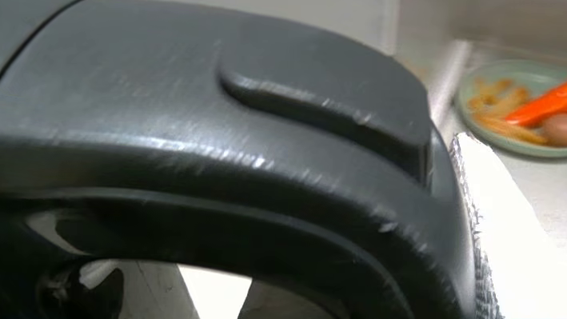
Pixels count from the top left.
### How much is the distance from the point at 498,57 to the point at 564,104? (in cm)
14.8 centimetres

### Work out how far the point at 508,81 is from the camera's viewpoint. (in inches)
26.8 inches

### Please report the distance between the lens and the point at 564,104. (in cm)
59.2 centimetres

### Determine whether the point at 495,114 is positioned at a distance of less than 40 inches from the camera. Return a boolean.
True

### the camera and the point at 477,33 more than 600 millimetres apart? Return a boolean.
True

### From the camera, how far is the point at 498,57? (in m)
0.714 metres

